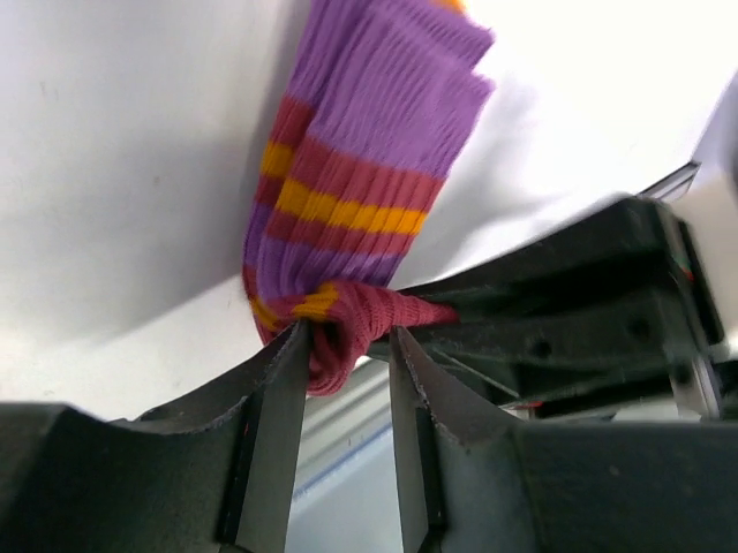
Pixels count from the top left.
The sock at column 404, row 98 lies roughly 8.2 centimeters from the fingertips.
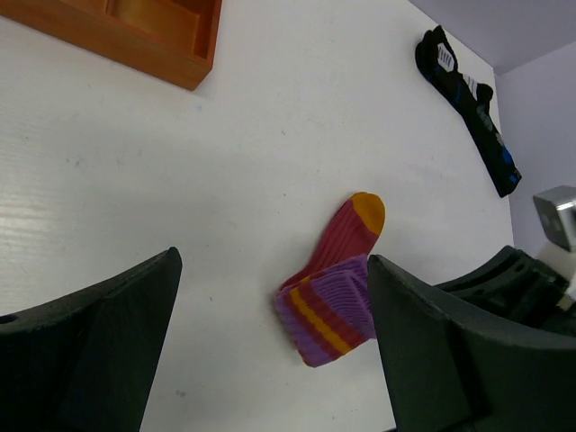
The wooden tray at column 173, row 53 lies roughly 23.8 centimeters from the fingertips.
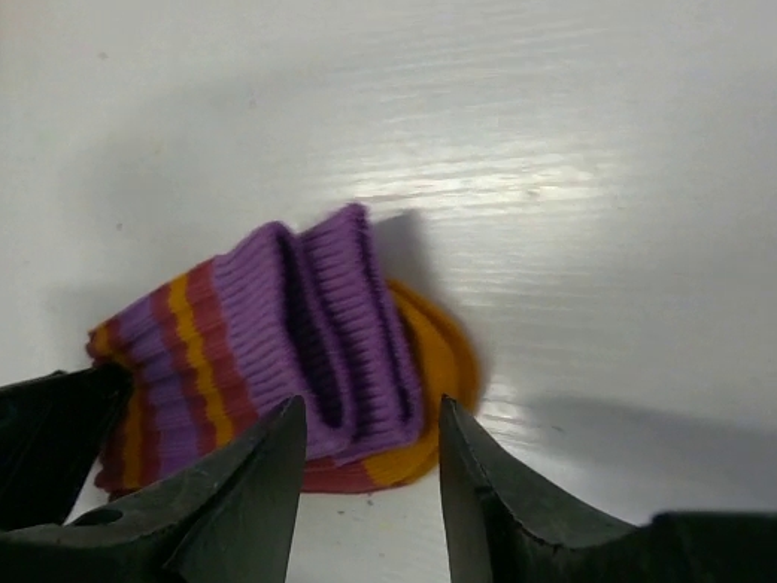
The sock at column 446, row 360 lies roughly 3.8 centimeters from the fingertips.
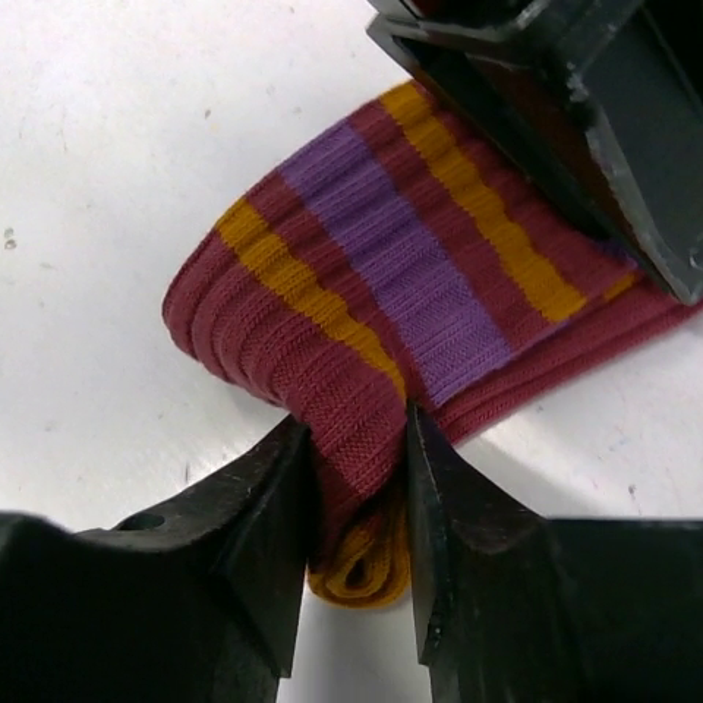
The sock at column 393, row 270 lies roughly 3.9 centimeters from the fingertips.
